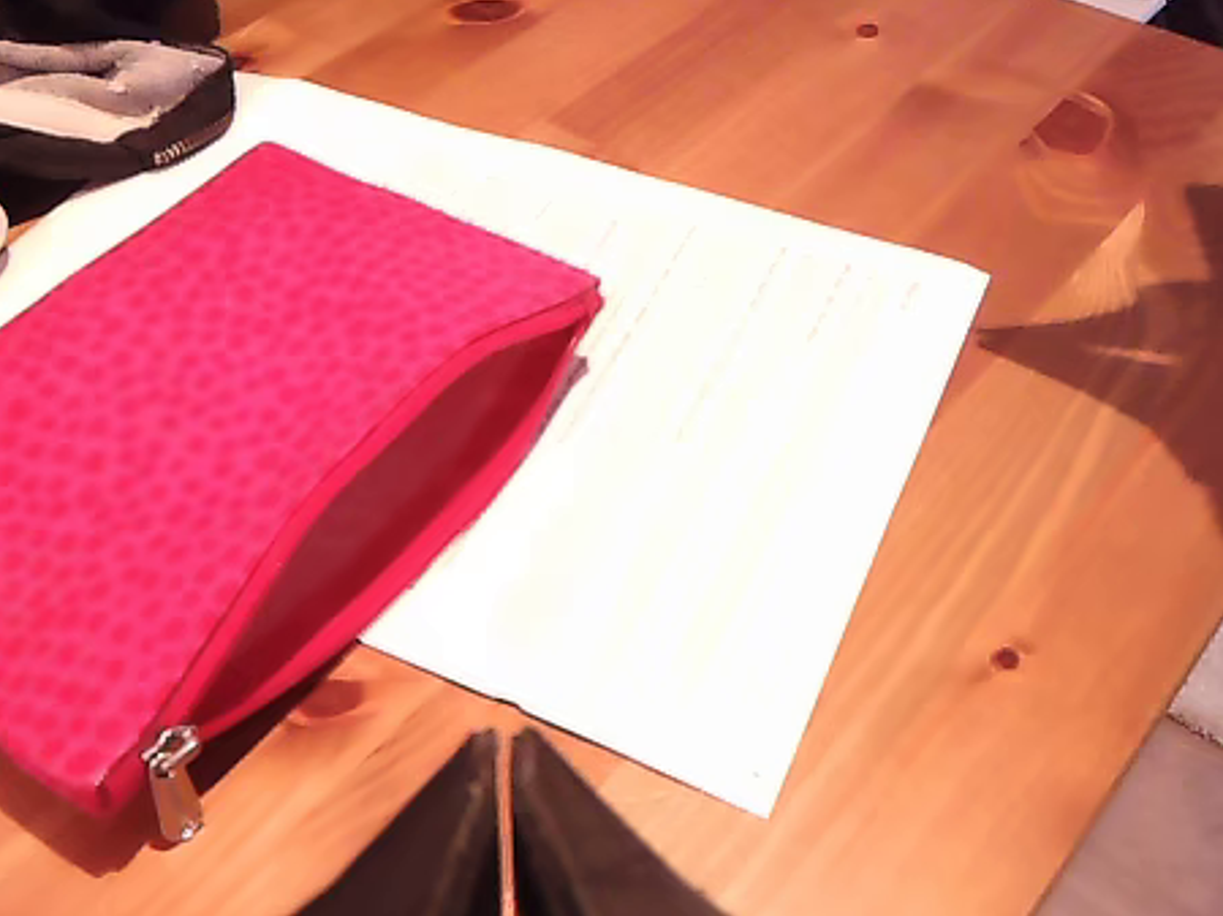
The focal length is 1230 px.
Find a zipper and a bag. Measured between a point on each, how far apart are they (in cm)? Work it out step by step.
Zipper: pixel (167, 759), depth: about 26.2 cm
Bag: pixel (150, 501), depth: about 29.7 cm
Offset across the image: about 5.6 cm
Depth offset = 29.7 - 26.2 = 3.5 cm
Straight-line distance = sqrt(offset across the image^2 + depth offset^2) = sqrt(5.6^2 + 3.5^2) = 6.6 cm
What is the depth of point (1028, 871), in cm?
26.8
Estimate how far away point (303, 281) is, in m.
0.337
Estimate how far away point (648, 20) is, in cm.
50.3
